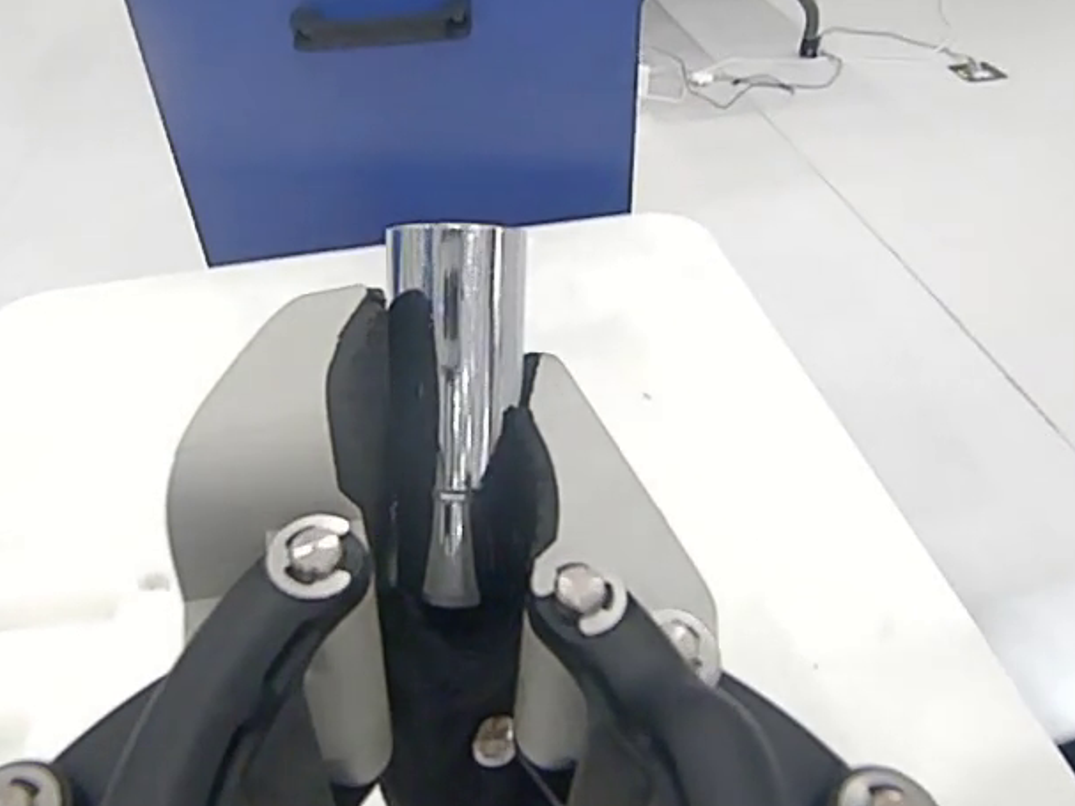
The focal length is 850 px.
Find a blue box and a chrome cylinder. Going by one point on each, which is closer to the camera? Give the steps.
Blue box: at (385, 31), depth ≈ 65.3 cm
Chrome cylinder: at (463, 270), depth ≈ 12.1 cm
Depths: 12.1 < 65.3
Answer: chrome cylinder
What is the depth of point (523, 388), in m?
0.124
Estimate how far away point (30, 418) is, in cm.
58.3
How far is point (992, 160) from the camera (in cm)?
201.1
